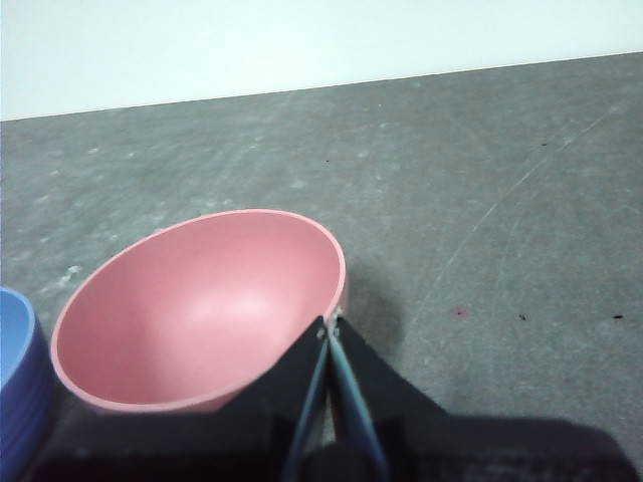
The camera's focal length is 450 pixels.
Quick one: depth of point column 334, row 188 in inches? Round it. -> 18 inches
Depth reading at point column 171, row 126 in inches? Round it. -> 27 inches
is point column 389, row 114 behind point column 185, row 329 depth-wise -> yes
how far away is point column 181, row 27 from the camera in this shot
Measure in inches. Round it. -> 29 inches
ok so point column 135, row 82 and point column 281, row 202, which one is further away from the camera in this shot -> point column 135, row 82
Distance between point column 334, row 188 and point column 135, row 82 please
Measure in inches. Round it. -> 21 inches
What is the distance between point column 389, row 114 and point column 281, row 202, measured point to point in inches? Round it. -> 9 inches
